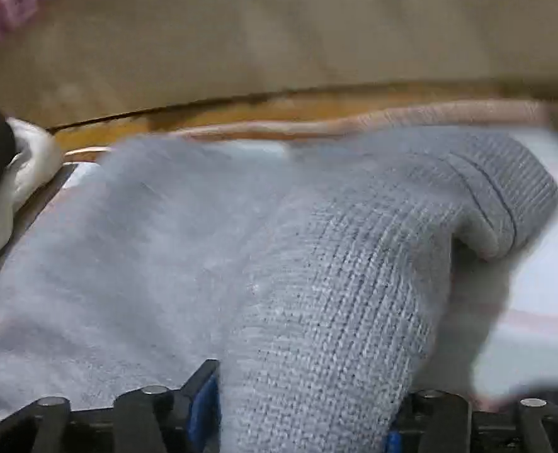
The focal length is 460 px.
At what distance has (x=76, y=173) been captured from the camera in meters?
0.47

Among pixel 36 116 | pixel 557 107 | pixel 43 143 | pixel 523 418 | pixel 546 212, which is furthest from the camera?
pixel 36 116

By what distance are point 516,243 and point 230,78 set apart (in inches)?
11.64

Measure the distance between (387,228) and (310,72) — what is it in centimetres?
27.1

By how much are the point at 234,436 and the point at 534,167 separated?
167mm

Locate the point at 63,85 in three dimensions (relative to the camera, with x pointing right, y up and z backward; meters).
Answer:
(-0.260, 0.175, -0.510)

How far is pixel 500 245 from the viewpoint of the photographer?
176 millimetres

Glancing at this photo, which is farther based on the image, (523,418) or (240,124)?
(240,124)

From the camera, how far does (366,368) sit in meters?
0.11

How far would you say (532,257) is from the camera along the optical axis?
202mm

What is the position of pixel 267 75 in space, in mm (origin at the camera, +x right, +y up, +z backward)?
(-10, 129, -387)

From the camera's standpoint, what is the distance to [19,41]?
46.9 cm

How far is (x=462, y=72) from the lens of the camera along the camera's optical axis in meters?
0.30

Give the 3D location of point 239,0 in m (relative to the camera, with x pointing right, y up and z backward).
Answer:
(-0.031, 0.176, -0.336)

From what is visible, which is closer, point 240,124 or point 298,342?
point 298,342

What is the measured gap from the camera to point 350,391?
0.10 meters

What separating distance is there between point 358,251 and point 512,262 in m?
0.12

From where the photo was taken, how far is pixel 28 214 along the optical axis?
449mm

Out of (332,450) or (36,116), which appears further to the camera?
(36,116)

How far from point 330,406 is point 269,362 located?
0.02 meters

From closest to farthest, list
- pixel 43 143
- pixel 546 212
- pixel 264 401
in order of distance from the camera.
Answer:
1. pixel 264 401
2. pixel 546 212
3. pixel 43 143

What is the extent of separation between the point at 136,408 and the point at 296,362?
0.128 feet

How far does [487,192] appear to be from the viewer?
166mm
